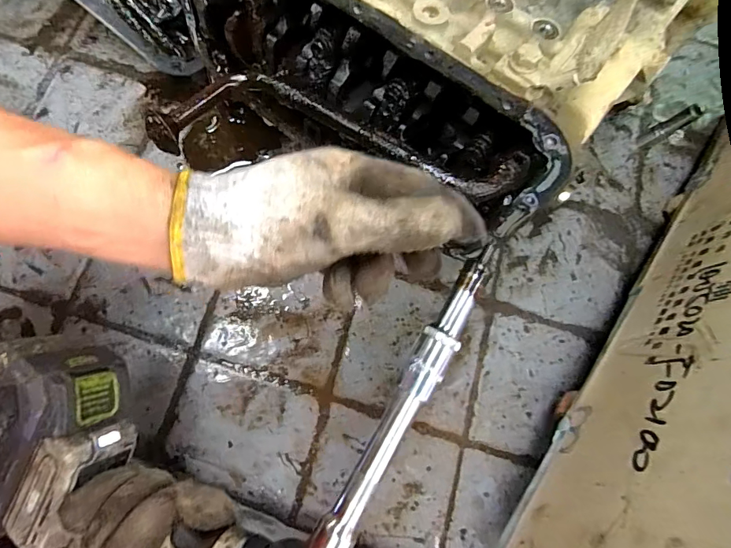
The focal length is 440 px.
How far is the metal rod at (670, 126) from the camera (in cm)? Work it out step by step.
Opposite edges: (636, 147), (701, 108)
Actual span ≈ 9.5 cm
Span in pixels = sqrt((701 - 636)^2 + (147 - 108)^2) = 76 px
Depth = focal length * actual span / span in pixels = 440 * 9.5 / 76 = 55.0 cm
